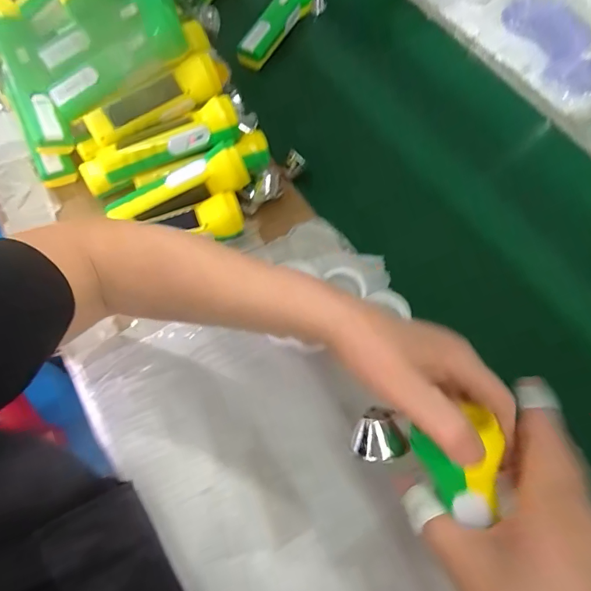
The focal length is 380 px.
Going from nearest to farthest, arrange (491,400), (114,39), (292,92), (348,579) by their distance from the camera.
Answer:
1. (491,400)
2. (348,579)
3. (114,39)
4. (292,92)

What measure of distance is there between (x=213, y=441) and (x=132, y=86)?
0.403 meters

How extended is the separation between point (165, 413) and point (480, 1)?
2.770ft

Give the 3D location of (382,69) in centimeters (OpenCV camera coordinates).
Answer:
(15.6, -40.9, 77.2)

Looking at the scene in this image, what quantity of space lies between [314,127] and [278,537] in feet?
2.328

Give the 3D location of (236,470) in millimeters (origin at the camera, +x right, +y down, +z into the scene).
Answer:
(-57, 170, 351)

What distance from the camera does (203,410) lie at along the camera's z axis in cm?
37.2

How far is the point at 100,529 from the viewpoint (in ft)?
0.727

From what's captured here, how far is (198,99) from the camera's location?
1.556 ft

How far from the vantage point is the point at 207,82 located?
473 mm

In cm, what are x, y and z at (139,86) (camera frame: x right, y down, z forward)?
(-18.0, -23.4, 45.2)

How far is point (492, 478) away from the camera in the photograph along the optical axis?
225mm

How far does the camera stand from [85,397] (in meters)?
0.368

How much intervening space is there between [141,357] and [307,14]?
611 millimetres

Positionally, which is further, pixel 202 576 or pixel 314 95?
pixel 314 95

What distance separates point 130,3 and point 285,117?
1.151 feet

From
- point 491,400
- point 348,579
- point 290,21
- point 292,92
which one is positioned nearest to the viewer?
point 491,400

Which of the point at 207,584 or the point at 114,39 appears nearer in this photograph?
the point at 207,584

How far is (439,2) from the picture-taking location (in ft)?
2.360

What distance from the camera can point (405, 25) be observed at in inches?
31.00

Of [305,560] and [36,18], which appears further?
[36,18]

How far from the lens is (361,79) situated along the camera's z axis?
30.69 inches

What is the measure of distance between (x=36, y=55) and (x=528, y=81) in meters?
0.692
